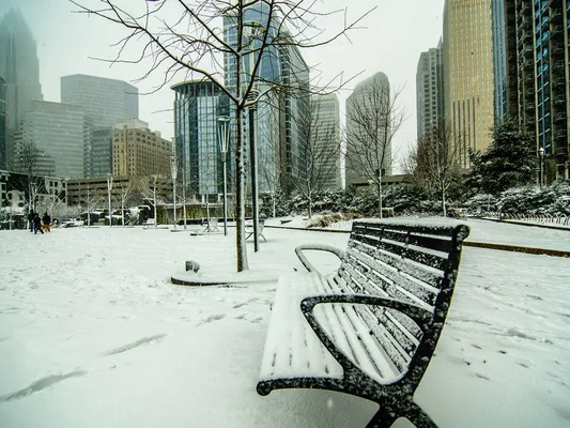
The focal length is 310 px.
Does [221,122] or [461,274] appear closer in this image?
[461,274]

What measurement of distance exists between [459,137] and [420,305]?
20.3m

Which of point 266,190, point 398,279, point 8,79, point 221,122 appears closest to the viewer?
point 398,279

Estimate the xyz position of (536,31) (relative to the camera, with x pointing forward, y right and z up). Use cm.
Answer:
(4310, 3619, 2622)

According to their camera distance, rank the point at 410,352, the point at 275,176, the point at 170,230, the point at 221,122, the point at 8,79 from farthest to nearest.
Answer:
1. the point at 275,176
2. the point at 170,230
3. the point at 221,122
4. the point at 8,79
5. the point at 410,352

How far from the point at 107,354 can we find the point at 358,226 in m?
2.35

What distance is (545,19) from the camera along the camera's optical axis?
3985cm

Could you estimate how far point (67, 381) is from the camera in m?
2.03

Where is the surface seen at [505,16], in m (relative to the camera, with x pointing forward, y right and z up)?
(52.45, 38.45, 34.39)

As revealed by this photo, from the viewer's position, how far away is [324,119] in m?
25.4

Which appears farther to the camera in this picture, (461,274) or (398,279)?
(461,274)

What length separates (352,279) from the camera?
98.3 inches

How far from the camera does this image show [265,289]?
165 inches

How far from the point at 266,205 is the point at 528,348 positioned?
34761 millimetres

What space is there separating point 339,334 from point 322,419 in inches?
16.6

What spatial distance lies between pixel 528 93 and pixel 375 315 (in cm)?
6097

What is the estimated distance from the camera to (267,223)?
1012 inches

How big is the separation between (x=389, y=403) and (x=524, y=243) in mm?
9330

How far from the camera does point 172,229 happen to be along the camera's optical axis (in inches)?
809

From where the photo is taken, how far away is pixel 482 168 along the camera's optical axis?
28.0 m

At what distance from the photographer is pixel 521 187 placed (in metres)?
23.1

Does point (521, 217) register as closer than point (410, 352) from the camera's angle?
No

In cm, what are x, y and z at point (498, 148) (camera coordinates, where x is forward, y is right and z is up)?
(2695, 1916, 588)
